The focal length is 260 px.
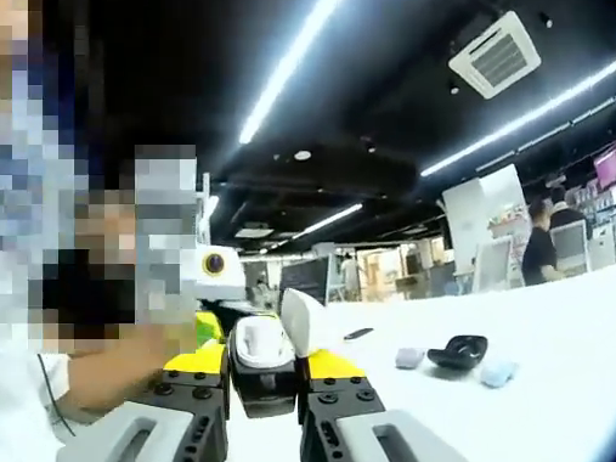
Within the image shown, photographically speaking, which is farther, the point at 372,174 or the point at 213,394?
the point at 372,174

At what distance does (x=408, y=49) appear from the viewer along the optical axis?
175.4cm

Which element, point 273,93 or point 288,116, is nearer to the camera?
point 273,93

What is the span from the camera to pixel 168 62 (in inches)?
65.30

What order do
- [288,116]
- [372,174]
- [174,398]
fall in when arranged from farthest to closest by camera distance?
[372,174]
[288,116]
[174,398]

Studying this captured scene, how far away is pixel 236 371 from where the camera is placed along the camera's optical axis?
0.286 feet

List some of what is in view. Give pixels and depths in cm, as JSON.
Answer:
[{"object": "earbud case", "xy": [261, 349], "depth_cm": 9.4}]

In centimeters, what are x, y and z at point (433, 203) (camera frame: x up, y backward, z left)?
(62.7, -556.4, -299.0)

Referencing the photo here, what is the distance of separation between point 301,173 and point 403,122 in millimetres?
1787

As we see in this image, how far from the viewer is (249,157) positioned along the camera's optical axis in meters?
3.40

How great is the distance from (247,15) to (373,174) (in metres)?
3.23

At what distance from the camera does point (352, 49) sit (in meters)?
1.81

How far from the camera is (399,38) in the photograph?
164.8 centimetres

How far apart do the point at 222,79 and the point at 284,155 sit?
152.5 cm

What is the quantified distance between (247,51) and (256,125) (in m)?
0.89

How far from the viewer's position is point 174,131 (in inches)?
101.92

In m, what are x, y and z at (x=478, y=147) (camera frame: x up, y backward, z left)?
(1.274, -3.271, -2.754)

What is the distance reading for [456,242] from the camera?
4908mm
